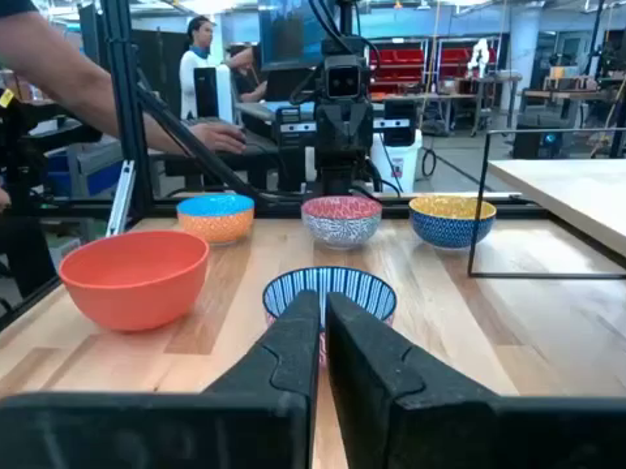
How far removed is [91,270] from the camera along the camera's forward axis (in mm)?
447

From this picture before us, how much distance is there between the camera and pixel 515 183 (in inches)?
16.19

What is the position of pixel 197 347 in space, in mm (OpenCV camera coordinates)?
(-111, 108, 397)

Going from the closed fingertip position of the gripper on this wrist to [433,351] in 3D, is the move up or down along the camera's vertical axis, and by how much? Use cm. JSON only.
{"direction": "down", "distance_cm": 8.8}

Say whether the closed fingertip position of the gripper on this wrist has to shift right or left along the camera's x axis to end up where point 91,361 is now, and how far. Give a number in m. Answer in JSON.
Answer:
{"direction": "left", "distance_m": 0.206}

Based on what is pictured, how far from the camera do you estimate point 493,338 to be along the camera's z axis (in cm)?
41.9

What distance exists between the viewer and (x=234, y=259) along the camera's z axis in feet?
1.93

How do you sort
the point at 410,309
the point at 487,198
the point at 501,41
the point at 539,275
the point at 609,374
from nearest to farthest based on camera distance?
the point at 609,374, the point at 410,309, the point at 539,275, the point at 487,198, the point at 501,41

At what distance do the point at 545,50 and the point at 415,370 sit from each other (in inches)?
191.17

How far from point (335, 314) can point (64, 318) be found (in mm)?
453

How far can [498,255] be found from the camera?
23.72 inches

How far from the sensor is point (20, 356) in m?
0.38

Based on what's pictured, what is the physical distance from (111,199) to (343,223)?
490mm

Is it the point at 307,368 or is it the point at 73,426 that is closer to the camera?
the point at 73,426

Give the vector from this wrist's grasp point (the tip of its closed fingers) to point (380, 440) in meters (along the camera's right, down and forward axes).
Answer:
(0.007, 0.012, -0.046)

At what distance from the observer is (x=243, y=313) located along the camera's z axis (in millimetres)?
457

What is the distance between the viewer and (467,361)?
0.38 meters

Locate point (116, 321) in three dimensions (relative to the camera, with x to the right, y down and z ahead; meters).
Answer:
(-0.184, 0.081, 0.382)

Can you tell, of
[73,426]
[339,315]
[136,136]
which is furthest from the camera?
[136,136]

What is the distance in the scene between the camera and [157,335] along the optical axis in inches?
16.28

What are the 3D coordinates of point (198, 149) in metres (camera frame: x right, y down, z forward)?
(-0.198, -0.147, 0.719)

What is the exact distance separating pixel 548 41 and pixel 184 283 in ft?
15.34

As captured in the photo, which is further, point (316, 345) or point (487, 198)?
point (487, 198)

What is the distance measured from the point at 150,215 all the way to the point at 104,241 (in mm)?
313

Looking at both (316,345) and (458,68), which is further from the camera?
(458,68)

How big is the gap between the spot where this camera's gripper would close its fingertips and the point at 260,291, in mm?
401

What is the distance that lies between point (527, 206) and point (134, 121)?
0.70 m
